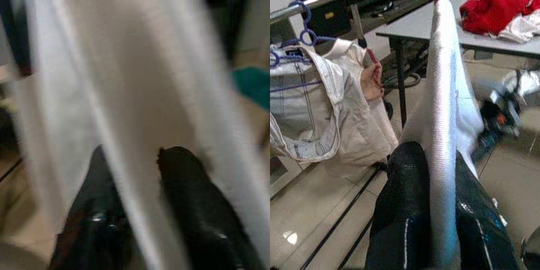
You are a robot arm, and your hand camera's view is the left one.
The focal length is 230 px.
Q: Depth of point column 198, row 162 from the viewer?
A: 0.078 m
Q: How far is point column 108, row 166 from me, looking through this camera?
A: 0.068 m
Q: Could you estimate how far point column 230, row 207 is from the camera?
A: 0.064 m
